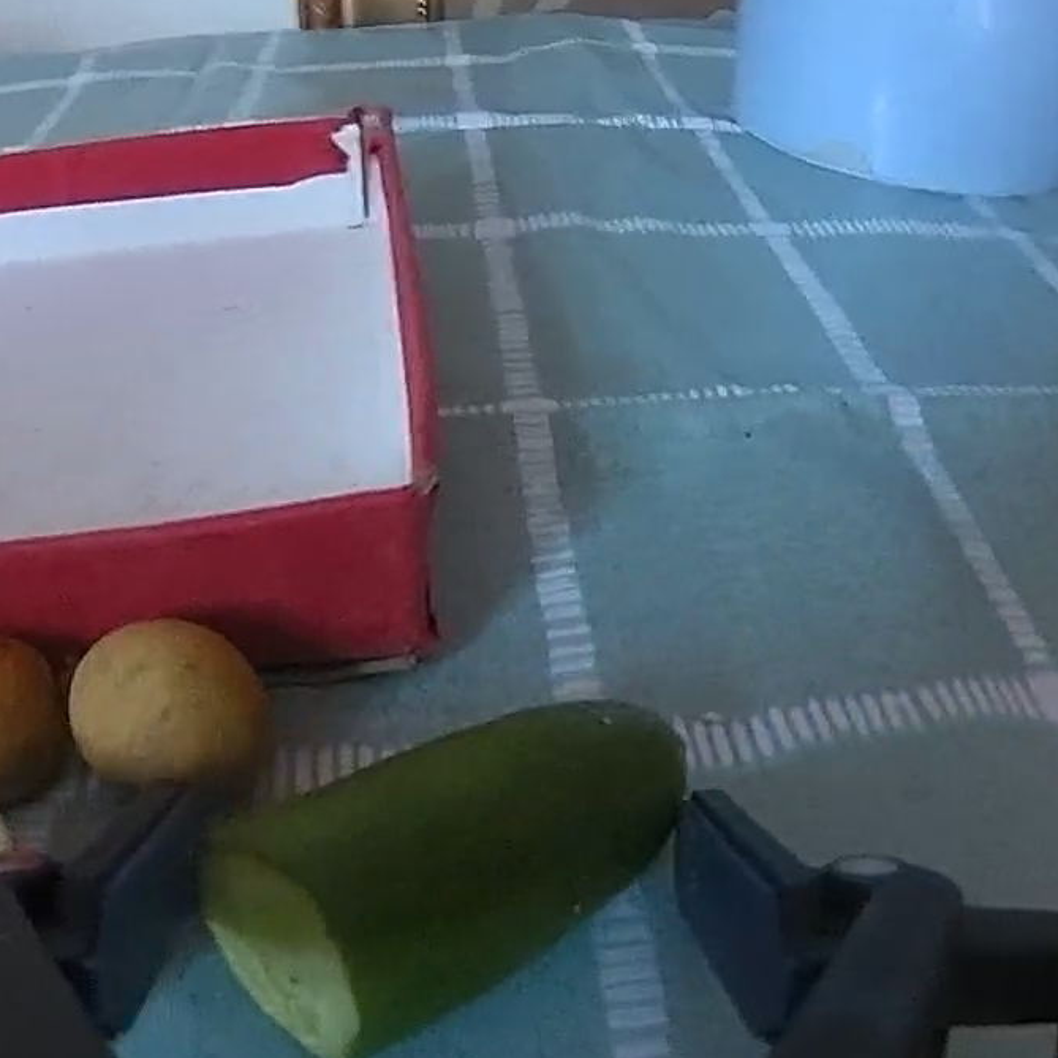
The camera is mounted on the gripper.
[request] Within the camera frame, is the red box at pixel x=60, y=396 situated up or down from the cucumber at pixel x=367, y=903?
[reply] up
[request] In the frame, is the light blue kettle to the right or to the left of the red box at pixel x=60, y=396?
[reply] right
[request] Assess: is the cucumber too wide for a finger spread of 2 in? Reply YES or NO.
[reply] NO
